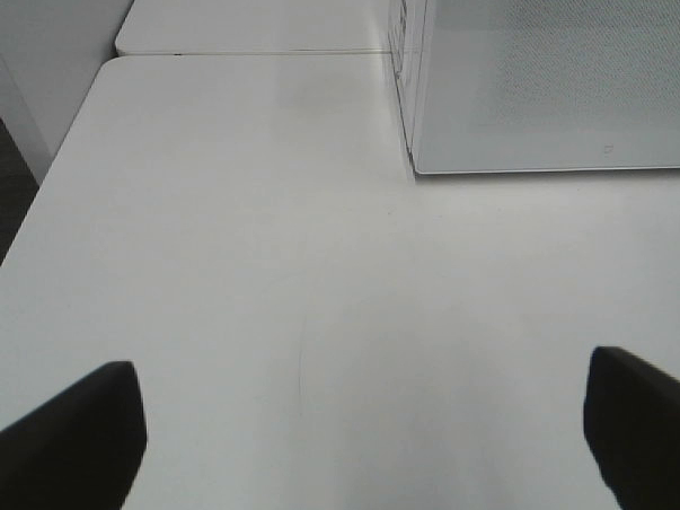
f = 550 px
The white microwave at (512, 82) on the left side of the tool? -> No
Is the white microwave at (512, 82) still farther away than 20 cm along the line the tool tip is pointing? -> Yes
